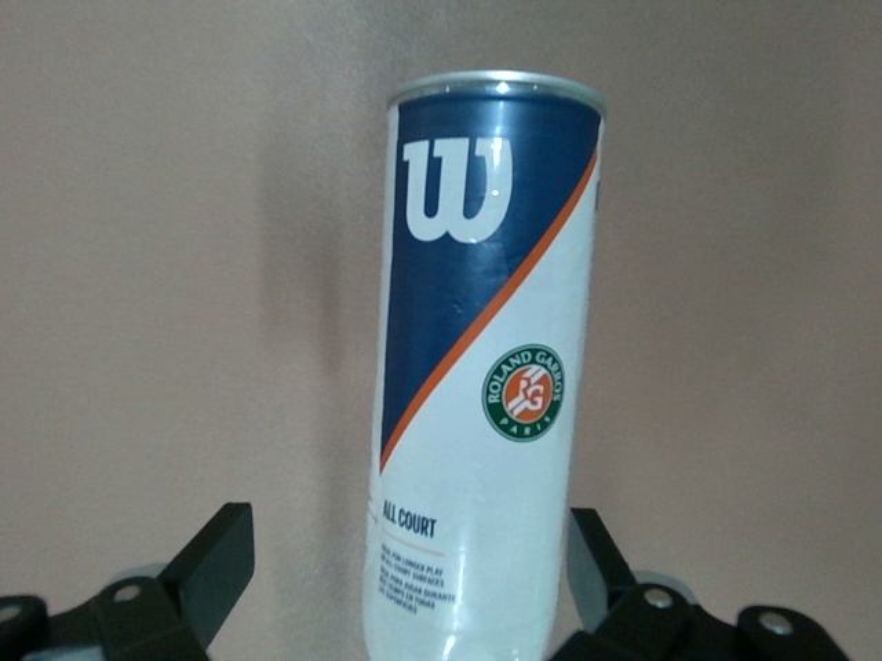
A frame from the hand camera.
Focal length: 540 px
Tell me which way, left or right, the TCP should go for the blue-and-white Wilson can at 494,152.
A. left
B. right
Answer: B. right
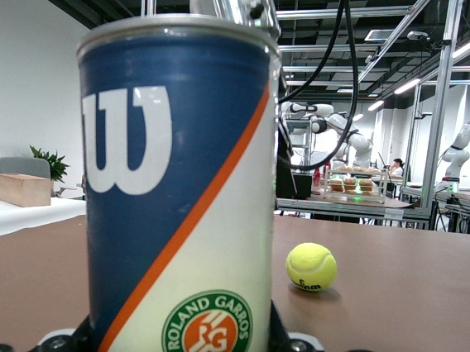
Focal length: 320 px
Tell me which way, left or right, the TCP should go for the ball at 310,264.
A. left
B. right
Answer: B. right
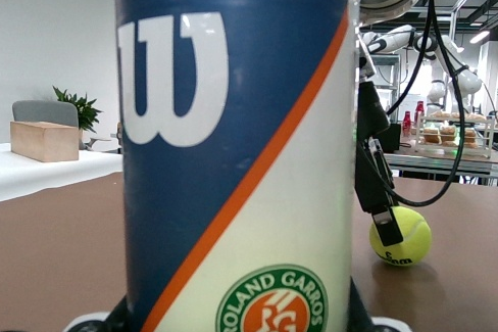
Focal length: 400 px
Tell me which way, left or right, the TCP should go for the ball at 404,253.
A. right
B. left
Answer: A. right
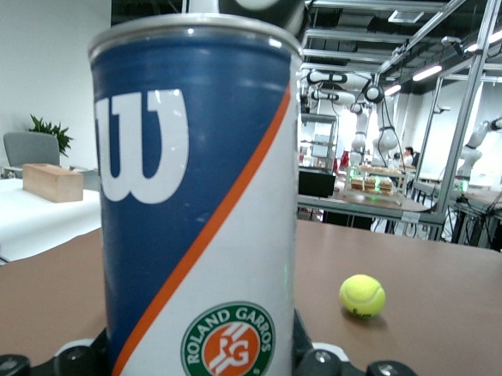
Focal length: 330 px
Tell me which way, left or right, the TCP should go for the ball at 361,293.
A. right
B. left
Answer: A. right
